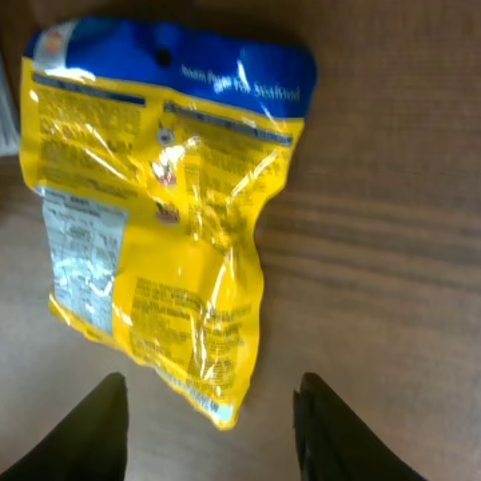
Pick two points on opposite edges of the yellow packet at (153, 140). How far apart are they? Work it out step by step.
Physical size ~ 14.7 cm
Opposite edges: (110, 344), (178, 25)
Size in the image = sqrt((178 - 110)**2 + (344 - 25)**2) = 326 px
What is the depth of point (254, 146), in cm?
15.5
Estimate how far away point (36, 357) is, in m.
0.286
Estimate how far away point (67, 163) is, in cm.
19.6
